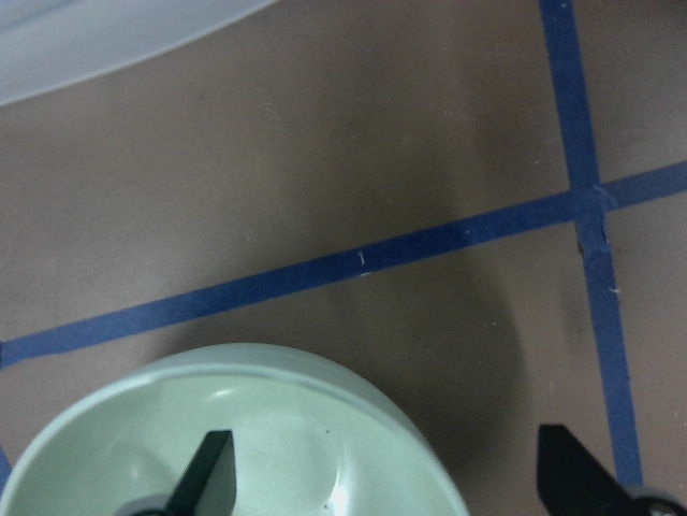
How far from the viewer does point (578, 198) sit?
16.7 cm

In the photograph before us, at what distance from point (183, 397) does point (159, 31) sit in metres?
0.121

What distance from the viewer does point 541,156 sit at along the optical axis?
16.4 centimetres

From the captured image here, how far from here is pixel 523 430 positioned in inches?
7.41

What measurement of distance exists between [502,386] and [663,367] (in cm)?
5.9

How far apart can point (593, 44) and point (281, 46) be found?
0.097 m

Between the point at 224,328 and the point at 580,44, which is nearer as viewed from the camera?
the point at 580,44

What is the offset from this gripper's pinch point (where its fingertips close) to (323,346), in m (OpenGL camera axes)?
(-0.020, 0.026, -0.020)

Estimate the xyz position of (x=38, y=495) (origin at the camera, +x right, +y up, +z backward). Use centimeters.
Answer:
(-8.7, -6.7, -14.1)

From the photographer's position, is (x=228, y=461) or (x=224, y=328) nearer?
(x=228, y=461)

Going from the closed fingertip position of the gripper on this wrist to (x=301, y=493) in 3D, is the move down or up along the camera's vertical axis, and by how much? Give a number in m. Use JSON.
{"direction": "down", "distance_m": 0.032}

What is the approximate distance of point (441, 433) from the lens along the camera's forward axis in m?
0.189

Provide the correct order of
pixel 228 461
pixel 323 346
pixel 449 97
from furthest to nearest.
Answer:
pixel 323 346
pixel 449 97
pixel 228 461

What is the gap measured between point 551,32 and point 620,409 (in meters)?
0.136

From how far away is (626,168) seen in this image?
0.540ft

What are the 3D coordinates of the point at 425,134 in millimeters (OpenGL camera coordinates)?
(26, 40, -163)

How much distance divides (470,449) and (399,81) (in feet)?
0.447

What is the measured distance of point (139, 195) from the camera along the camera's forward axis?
0.552 feet

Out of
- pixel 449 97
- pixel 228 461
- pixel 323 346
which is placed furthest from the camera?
pixel 323 346

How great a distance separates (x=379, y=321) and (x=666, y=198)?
0.105 meters

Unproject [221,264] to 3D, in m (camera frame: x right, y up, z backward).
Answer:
(-0.043, -0.002, -0.174)

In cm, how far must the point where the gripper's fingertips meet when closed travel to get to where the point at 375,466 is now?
2.0

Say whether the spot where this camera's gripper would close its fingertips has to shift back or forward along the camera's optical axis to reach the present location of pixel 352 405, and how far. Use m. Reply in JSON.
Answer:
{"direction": "back", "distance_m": 0.020}

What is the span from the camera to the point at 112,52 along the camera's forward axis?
157 millimetres

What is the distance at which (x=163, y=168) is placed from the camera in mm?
166

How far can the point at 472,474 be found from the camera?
193 millimetres

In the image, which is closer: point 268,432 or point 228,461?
point 228,461
